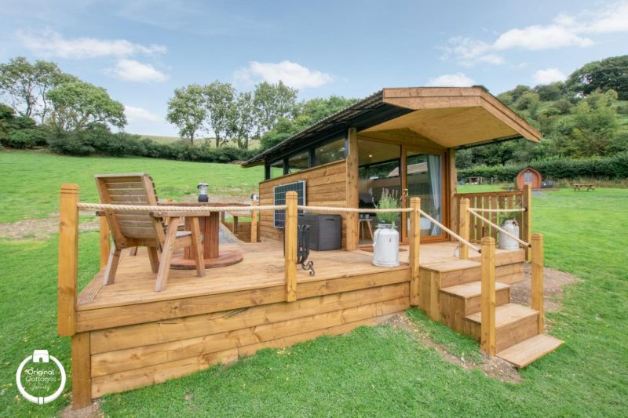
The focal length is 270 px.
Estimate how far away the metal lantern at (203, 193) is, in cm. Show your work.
Opposite edges: (202, 182), (203, 202)
Real span ≈ 26.3 cm
Span in the image = √((203 − 202)² + (202 − 182)²) = 20 px
Depth = focal length × real span ÷ span in the image = 270 × 26.3 ÷ 20 = 355.1 cm
